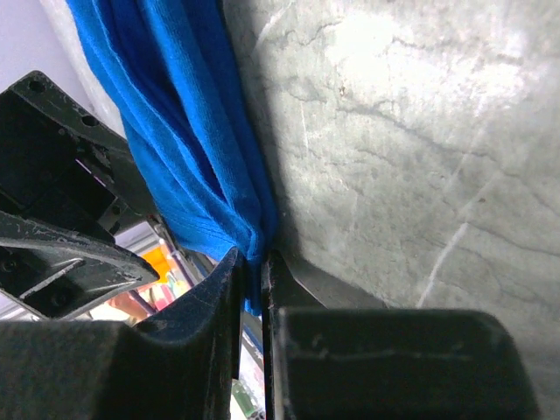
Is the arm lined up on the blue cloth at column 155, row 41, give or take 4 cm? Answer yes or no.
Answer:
No
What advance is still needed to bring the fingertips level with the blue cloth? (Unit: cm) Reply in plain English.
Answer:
Roughly 2.1 cm.
